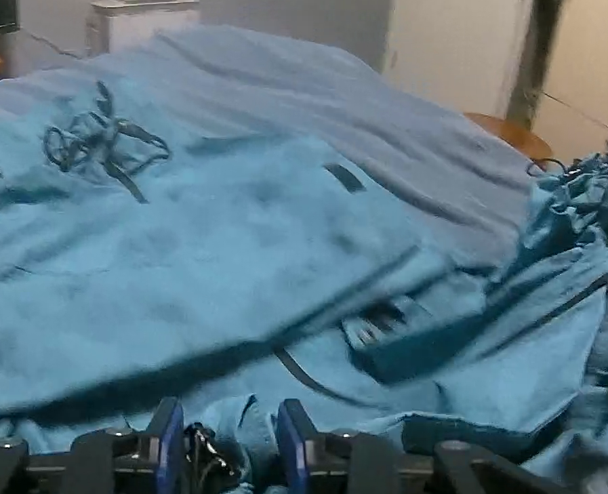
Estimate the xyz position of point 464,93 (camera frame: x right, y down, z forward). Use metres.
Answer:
(0.919, -0.861, 2.693)

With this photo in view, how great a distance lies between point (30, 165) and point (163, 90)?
36.5 centimetres

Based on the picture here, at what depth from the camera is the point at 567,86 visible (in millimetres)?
1723

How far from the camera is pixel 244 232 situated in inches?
21.83

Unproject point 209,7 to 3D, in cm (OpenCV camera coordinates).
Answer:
(-39.8, -110.9, 214.4)

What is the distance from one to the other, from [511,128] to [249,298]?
5.591ft

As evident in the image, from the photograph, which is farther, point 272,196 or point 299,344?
point 272,196

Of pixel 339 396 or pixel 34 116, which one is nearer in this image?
pixel 339 396

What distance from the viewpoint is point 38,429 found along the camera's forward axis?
306 mm

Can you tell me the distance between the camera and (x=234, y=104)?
0.87 metres

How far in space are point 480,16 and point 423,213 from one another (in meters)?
2.31

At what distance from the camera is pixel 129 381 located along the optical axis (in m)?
0.37

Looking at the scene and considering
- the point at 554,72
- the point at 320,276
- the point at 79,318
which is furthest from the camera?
the point at 554,72

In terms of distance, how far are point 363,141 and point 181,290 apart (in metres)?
0.46

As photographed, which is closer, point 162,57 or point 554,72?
point 162,57

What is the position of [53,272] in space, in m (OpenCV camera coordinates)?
(-0.238, 0.022, 0.447)

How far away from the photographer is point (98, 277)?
45.3 cm

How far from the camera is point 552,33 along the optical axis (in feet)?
5.63

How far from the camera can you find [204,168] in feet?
2.15

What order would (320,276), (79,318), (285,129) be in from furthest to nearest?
(285,129), (320,276), (79,318)

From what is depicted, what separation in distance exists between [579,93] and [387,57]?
157.8 cm

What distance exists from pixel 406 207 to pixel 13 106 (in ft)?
2.29

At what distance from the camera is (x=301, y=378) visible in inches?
17.73
